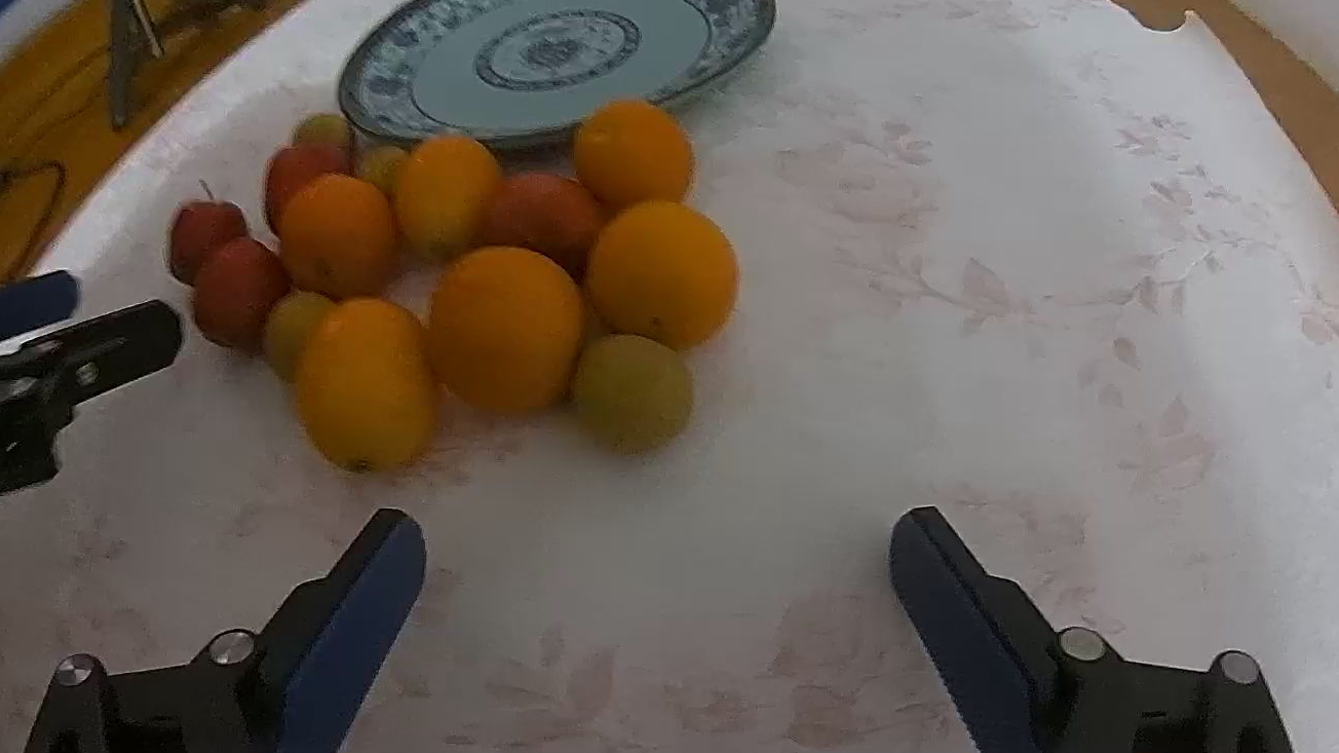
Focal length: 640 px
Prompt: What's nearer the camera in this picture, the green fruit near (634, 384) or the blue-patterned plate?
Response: The green fruit

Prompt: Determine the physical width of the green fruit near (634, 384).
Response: About 24 millimeters

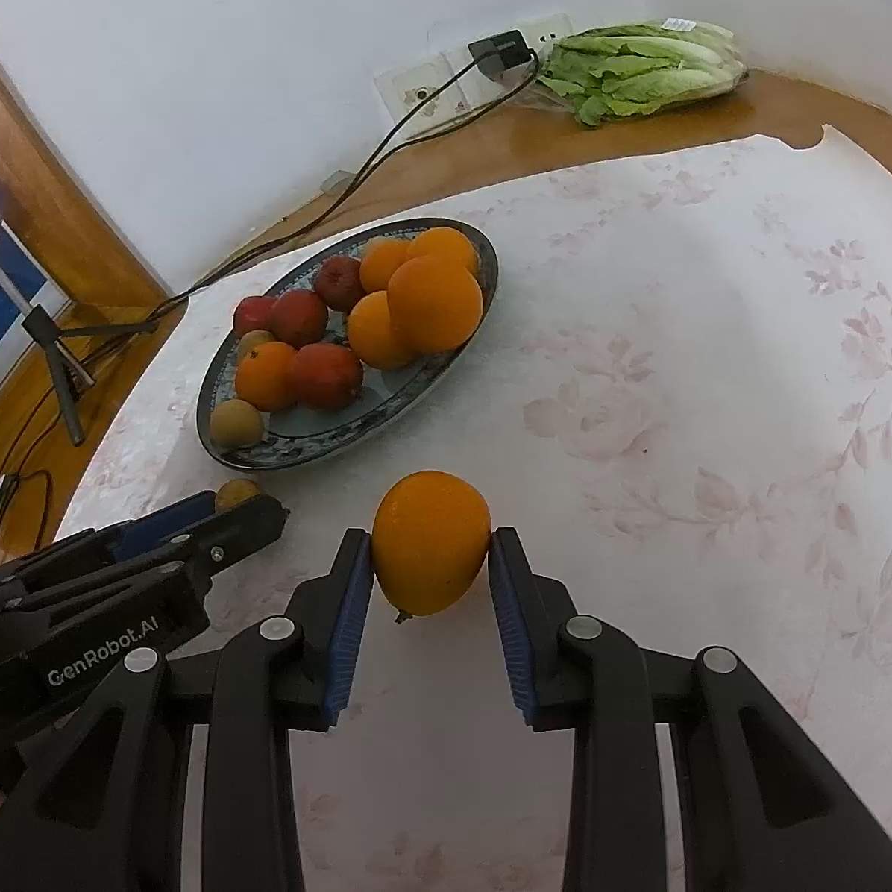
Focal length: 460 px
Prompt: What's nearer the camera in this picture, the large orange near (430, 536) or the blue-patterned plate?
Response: The large orange

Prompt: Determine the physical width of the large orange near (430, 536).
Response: About 29 millimeters

